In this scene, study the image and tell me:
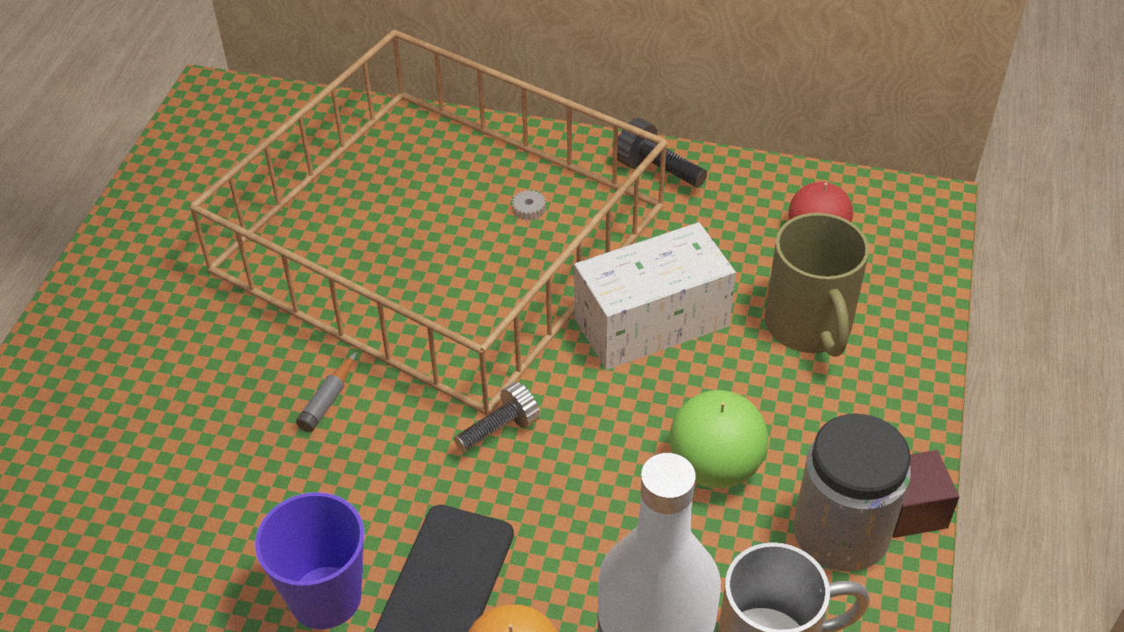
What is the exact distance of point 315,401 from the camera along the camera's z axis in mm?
1176

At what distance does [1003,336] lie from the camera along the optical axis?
2.331m

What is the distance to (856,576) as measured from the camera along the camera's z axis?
42.46 inches

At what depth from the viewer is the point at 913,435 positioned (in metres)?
1.167

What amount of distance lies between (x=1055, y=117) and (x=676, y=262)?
5.773ft

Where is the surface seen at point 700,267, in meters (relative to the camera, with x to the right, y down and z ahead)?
(0.119, -0.042, 1.199)

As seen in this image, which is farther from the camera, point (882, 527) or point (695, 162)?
point (695, 162)

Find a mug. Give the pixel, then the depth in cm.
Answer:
(784, 593), 103.4 cm

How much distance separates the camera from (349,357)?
121.5 centimetres

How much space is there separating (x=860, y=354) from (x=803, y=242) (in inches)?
4.34

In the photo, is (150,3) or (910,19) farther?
(150,3)

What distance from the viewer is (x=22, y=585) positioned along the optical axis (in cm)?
108.1

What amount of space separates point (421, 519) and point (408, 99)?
20.41 inches

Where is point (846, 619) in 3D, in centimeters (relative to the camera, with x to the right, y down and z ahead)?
(20.9, 22.2, 101.7)

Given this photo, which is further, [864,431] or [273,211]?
[273,211]

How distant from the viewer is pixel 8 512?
3.692 feet

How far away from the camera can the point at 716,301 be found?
3.984 feet

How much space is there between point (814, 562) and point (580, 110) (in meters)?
0.525

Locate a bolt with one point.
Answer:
[510,411]
